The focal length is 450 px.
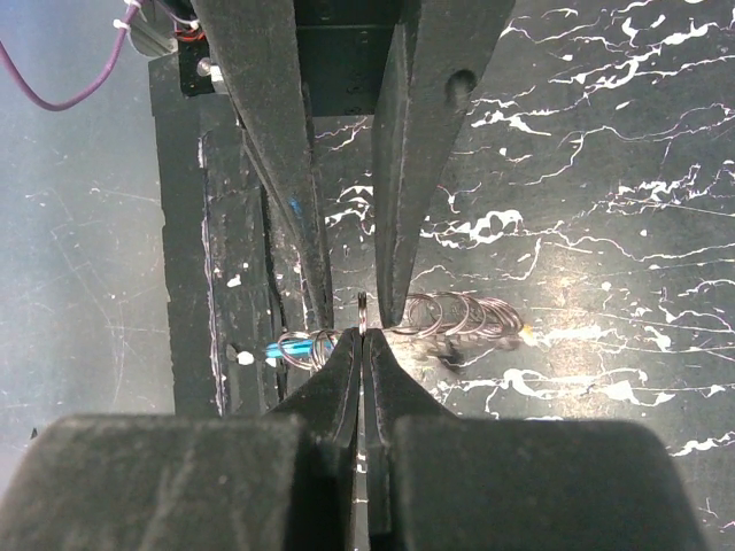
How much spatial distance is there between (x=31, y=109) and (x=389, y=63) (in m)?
0.629

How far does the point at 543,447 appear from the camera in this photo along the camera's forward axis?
3.2cm

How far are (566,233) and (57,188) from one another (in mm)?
558

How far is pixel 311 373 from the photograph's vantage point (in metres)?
0.423

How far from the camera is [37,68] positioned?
0.551 meters

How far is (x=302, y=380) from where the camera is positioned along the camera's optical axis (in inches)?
16.81

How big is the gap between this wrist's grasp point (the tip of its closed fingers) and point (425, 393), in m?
0.059

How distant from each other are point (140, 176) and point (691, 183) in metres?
0.519

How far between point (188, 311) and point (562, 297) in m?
0.355

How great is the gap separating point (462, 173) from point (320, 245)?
0.285 metres

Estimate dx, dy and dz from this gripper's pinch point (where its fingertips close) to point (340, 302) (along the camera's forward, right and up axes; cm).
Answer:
(26.5, -2.4, -0.1)

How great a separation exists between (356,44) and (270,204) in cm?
35.5

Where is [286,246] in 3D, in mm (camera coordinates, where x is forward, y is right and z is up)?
(447, -81, 34)

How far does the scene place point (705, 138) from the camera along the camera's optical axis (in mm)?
334

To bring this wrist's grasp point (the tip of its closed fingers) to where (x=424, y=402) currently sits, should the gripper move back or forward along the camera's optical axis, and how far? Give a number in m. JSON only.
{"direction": "back", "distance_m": 0.063}

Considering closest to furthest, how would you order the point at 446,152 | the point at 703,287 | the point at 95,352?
the point at 446,152 < the point at 703,287 < the point at 95,352

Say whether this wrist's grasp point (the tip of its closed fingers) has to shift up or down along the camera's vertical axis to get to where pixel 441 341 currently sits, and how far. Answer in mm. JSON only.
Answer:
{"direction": "down", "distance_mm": 32}

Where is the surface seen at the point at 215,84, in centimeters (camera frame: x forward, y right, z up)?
(46.2, -15.8, 20.2)

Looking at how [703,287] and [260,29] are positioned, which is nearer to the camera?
[260,29]

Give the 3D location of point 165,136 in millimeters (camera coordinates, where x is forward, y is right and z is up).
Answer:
(484, -219, 156)

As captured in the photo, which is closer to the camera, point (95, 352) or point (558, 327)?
point (558, 327)

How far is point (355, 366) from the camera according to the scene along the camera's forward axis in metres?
0.108

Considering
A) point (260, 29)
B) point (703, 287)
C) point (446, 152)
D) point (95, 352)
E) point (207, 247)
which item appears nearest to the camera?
point (260, 29)

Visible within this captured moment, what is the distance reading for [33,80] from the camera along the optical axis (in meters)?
0.551

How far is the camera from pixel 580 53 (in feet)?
1.192

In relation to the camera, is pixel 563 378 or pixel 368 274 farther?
pixel 368 274

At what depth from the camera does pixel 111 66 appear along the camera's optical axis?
1.676ft
